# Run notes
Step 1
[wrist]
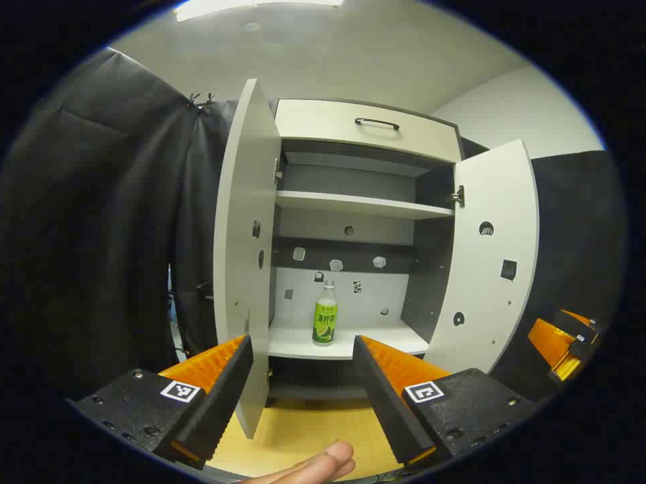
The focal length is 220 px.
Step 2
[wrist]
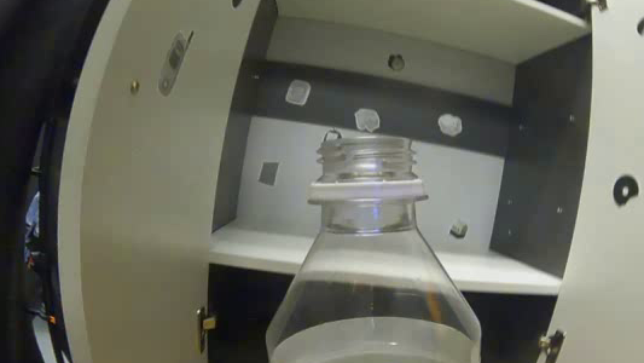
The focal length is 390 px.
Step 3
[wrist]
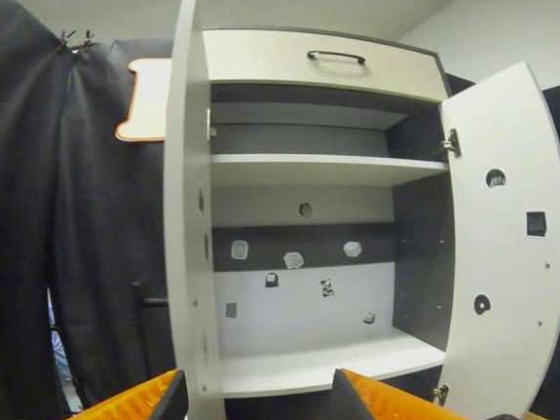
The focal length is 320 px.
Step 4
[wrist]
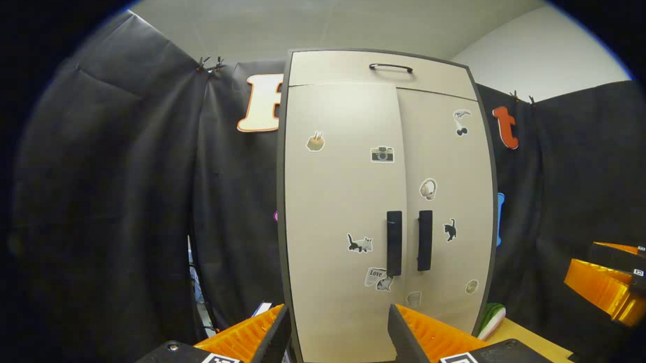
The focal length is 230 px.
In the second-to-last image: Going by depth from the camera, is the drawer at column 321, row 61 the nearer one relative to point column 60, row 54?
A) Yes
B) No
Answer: A) Yes
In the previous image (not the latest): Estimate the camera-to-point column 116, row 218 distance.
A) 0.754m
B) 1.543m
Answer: A) 0.754m
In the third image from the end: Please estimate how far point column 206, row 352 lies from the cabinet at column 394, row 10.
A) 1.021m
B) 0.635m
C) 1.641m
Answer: B) 0.635m
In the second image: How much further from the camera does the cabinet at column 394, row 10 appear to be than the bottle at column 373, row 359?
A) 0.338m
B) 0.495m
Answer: B) 0.495m
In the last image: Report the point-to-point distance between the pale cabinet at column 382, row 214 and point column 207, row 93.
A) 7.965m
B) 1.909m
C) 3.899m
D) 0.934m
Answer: D) 0.934m
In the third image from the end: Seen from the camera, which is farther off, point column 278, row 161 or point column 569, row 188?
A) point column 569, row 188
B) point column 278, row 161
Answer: B) point column 278, row 161
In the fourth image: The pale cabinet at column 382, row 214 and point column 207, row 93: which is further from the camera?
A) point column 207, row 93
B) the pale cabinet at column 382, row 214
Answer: A) point column 207, row 93
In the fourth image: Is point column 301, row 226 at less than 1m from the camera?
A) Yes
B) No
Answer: A) Yes
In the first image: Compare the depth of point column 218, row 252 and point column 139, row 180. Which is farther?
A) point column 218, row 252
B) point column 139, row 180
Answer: B) point column 139, row 180
